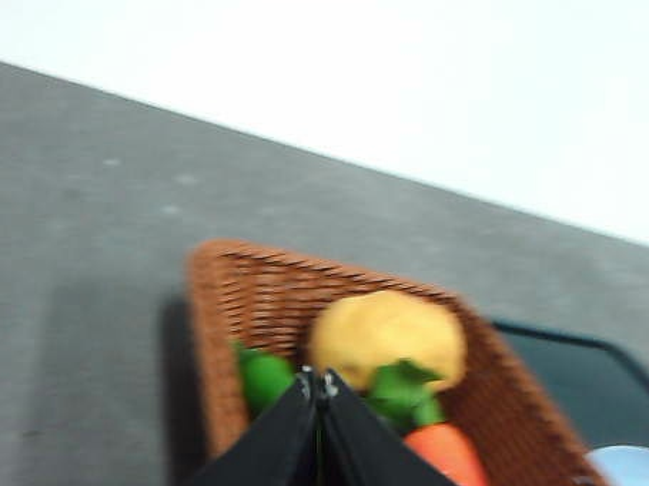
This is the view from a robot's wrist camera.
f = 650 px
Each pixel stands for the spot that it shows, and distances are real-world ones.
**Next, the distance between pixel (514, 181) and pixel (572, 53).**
~19.2cm

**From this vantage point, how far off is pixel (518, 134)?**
~93.2cm

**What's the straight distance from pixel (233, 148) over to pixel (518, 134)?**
~43.0cm

